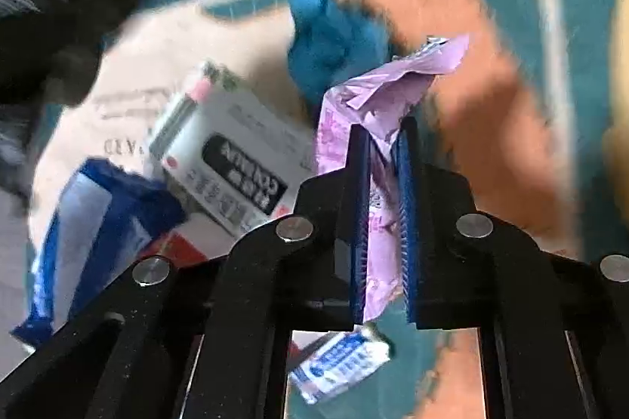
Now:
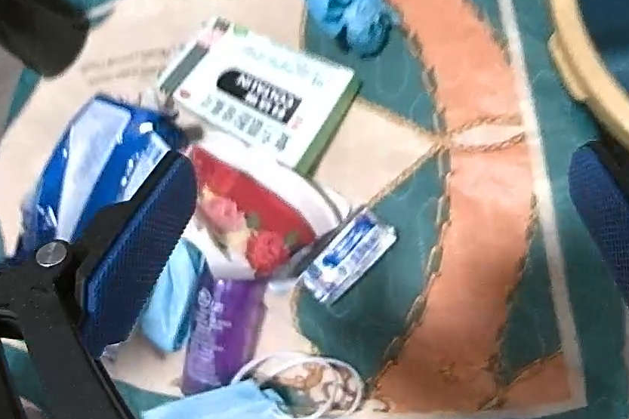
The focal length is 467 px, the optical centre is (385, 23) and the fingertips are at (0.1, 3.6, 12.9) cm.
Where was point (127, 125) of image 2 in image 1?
[108, 208]
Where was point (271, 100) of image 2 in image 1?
[255, 182]
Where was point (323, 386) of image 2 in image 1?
out of view
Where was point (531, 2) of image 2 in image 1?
[589, 57]
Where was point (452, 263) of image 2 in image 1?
[447, 393]
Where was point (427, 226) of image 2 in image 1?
[425, 347]
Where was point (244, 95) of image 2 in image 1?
[227, 172]
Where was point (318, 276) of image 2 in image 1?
[305, 380]
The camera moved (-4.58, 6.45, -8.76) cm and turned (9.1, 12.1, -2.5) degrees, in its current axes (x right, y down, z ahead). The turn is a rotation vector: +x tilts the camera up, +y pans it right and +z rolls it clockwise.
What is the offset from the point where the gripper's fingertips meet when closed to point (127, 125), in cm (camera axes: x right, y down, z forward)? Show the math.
Match in image 1: (108, 208)
Lens distortion: too large to triangulate
Depth by eye ~ 24.8 cm
Right of the camera ~ -15.7 cm
Down from the camera ~ 6.2 cm
From the fingertips = (right, down, depth) - fingertips = (-15.7, 6.2, 24.8) - (0.1, 3.6, 12.9) = (-15.8, 2.6, 11.9) cm
Between the fingers? no
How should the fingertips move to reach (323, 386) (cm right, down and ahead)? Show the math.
Match in image 1: out of view, so can't triangulate
Depth by eye ~ 19.3 cm
Right of the camera ~ -3.3 cm
Down from the camera ~ 19.6 cm
From the fingertips = (right, down, depth) - fingertips = (-3.3, 19.6, 19.3) - (0.1, 3.6, 12.9) = (-3.4, 16.0, 6.4) cm
Between the fingers? no
